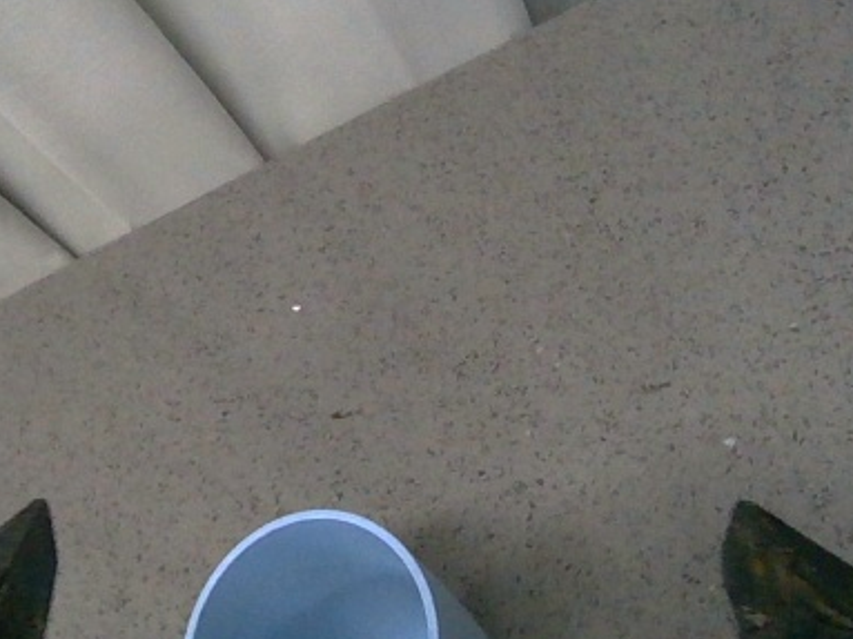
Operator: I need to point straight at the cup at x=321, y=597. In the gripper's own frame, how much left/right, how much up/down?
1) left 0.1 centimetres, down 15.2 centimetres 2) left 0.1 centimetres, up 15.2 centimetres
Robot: 1) left 0.1 centimetres, down 15.2 centimetres
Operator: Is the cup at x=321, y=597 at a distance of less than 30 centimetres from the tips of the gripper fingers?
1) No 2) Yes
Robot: 2) Yes
